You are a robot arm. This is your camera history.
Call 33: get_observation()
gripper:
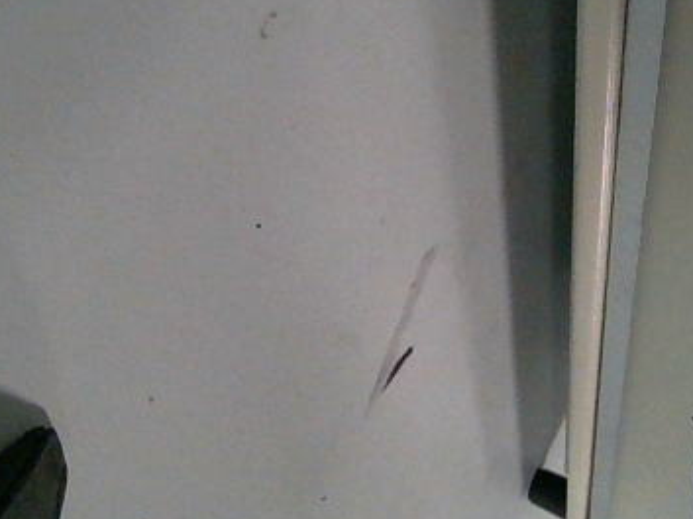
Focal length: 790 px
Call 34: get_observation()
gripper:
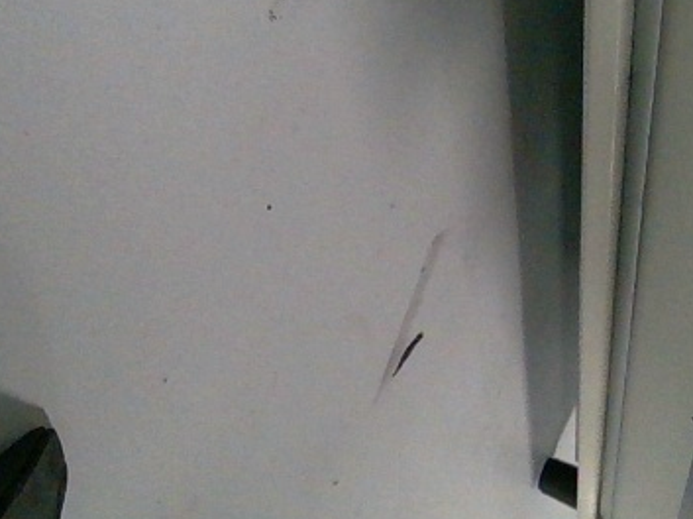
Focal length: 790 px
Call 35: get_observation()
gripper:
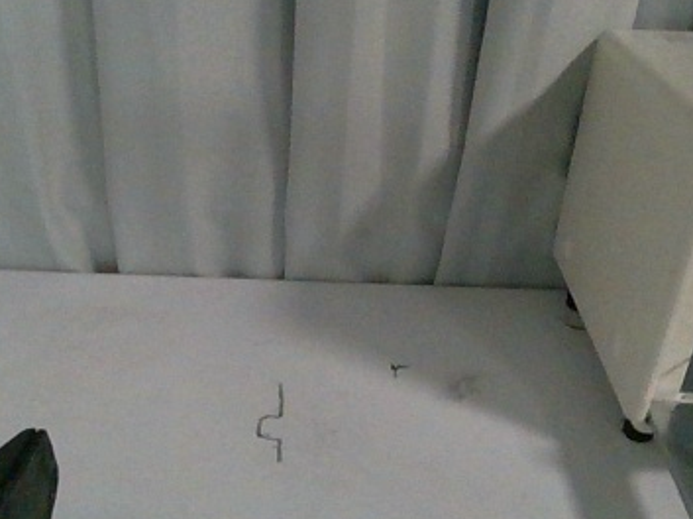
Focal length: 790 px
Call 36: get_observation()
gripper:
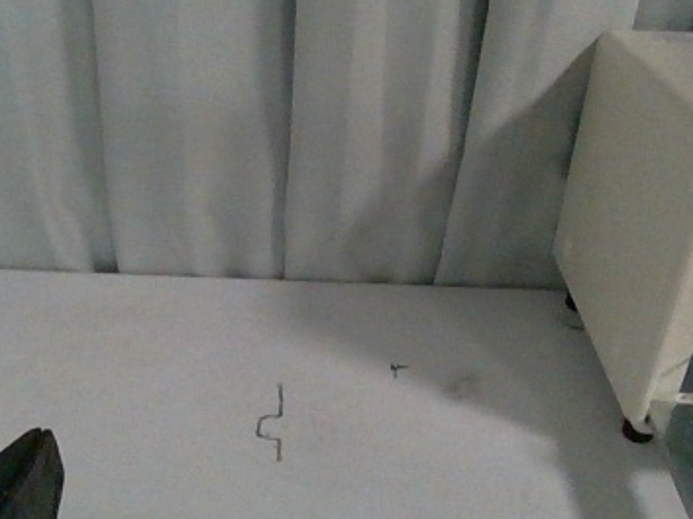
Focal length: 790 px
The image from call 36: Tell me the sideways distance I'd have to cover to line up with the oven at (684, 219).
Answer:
About 18.5 cm right.
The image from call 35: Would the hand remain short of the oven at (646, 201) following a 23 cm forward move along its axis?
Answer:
yes
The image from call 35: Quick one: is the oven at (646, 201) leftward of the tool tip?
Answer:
no
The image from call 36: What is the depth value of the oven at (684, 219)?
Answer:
Approximately 38.5 cm.
